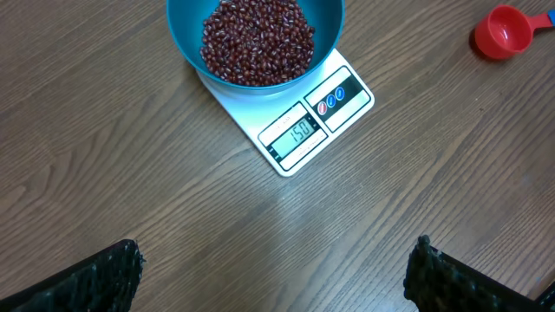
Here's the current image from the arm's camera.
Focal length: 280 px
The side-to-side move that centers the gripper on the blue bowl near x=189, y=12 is 94 mm to the left.
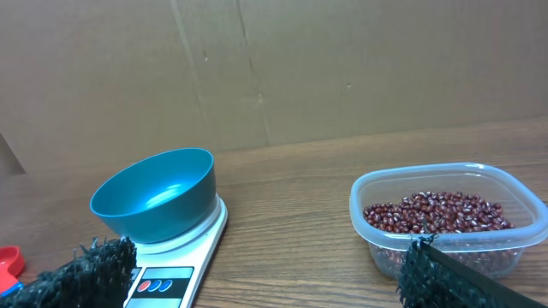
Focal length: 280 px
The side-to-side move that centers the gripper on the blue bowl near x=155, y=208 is 131 mm to the left.
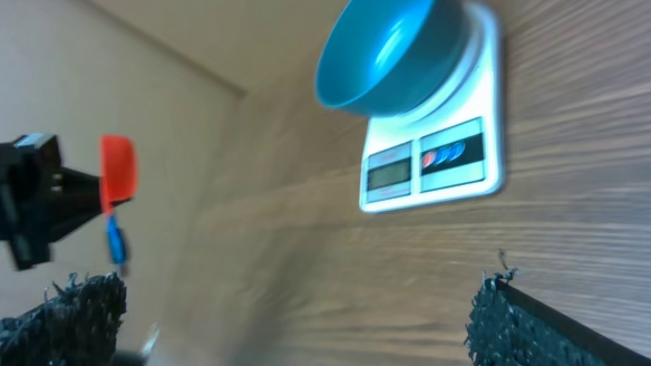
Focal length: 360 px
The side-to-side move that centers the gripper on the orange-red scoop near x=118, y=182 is 171 mm to the left.
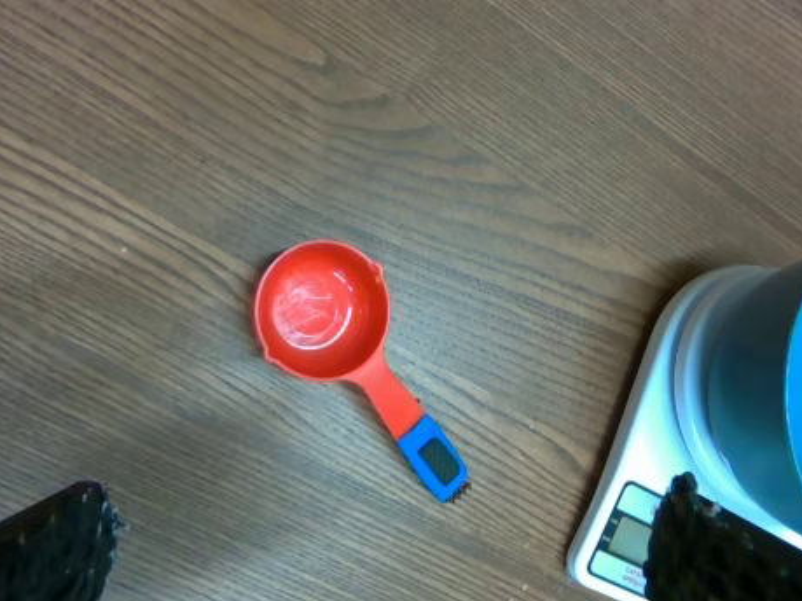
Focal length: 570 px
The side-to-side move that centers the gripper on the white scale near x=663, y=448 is 152 mm to the right.
